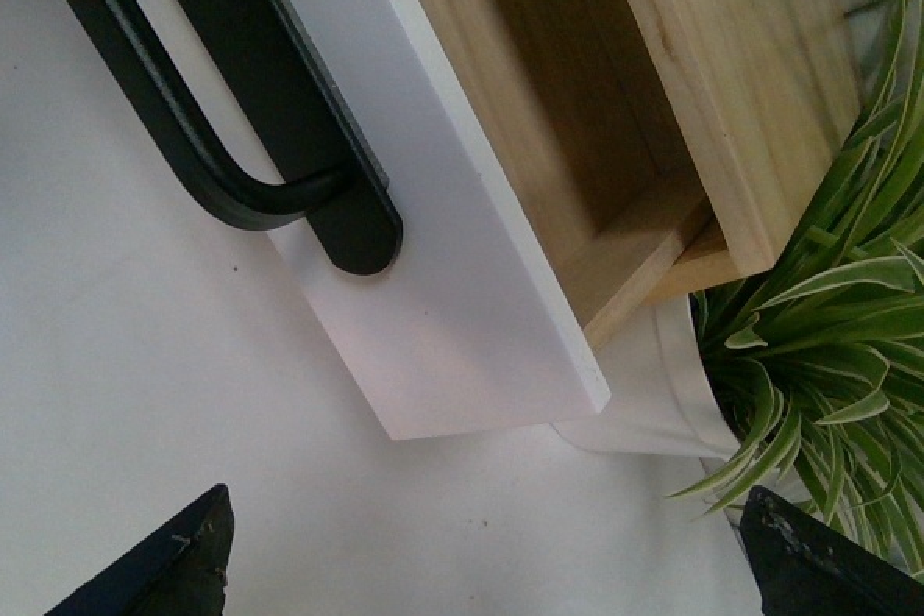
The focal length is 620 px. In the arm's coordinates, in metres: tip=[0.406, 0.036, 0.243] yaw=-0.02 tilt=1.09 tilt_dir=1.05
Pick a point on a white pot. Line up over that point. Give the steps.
White pot: at (659, 404)
Spot straight below the gripper: (80, 551)
Offset right in the image: about 0.257 m
Offset up in the image: about 0.093 m
Image right, in the arm's axes = (cos(yaw), sin(yaw)) = (cos(-0.02), sin(-0.02)) = (1.000, -0.020)
Image up, in the arm's axes = (-sin(yaw), cos(yaw)) = (0.020, 1.000)
Move = offset right * image right + offset up * image up = 0.257 * (1.000, -0.020) + 0.093 * (0.020, 1.000) = (0.259, 0.088) m
New position = tip + move = (0.406, 0.036) + (0.259, 0.088) = (0.665, 0.124) m
Length of the move = sqrt(0.259^2 + 0.088^2) = 0.274 m
Lined up before the move (within 0.02 m)? 0.274 >= 0.02, so no
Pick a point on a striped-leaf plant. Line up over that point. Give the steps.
Striped-leaf plant: at (831, 340)
Spot straight below the gripper: (80, 551)
Offset right in the image: about 0.263 m
Offset up in the image: about 0.109 m
Image right, in the arm's axes = (cos(yaw), sin(yaw)) = (cos(-0.02), sin(-0.02)) = (1.000, -0.020)
Image up, in the arm's axes = (-sin(yaw), cos(yaw)) = (0.020, 1.000)
Move = offset right * image right + offset up * image up = 0.263 * (1.000, -0.020) + 0.109 * (0.020, 1.000) = (0.265, 0.104) m
New position = tip + move = (0.406, 0.036) + (0.265, 0.104) = (0.671, 0.140) m
Length of the move = sqrt(0.265^2 + 0.104^2) = 0.285 m
Lined up before the move (within 0.02 m)? 0.285 >= 0.02, so no
